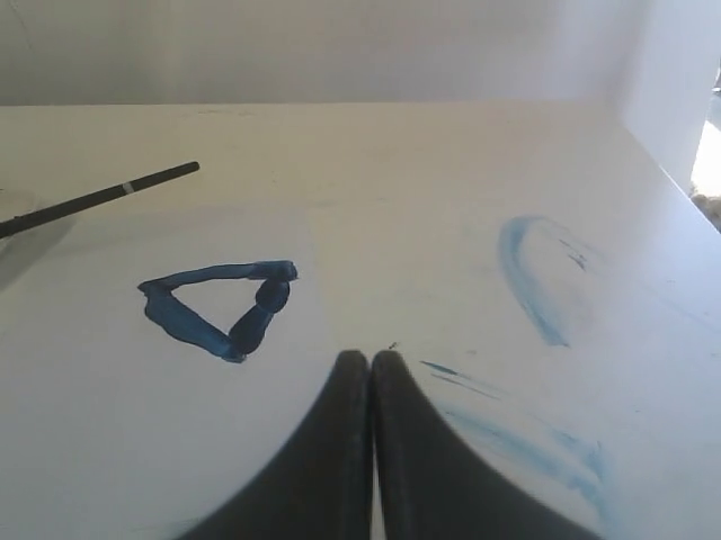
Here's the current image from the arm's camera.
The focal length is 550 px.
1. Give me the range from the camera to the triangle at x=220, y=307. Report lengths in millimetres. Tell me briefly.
387 mm from the camera.
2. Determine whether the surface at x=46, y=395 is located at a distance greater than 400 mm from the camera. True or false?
False
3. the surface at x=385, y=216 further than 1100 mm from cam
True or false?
False
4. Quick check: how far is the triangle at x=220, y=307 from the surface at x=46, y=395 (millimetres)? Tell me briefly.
Estimated: 114 mm.
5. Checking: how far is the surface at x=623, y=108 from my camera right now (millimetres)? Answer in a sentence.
Its depth is about 754 mm.
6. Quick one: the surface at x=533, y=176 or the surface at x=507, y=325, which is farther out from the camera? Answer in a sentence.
The more distant is the surface at x=533, y=176.
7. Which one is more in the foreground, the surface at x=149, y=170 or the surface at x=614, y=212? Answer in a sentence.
Pretty sure it's the surface at x=614, y=212.
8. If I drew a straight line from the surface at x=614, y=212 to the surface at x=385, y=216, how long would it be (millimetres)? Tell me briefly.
Approximately 198 mm.
